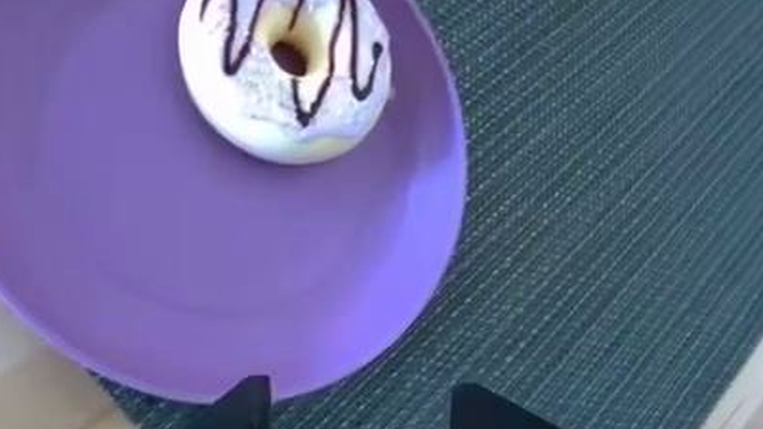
Q1. Robot, how far forward along the gripper's axis is the white-iced donut seen at [281, 50] from your fingertips (inches)? Answer in JSON.
A1. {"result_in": 6.1}

Q2. left or right for the white-iced donut seen at [281, 50]
Answer in JSON.
A2. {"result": "left"}

Q3. Find how much the white-iced donut seen at [281, 50] is above or below the end effector axis, per the wrist camera. Report lengths in inches. Answer in JSON. Count up as positive.
A3. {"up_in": 2.5}

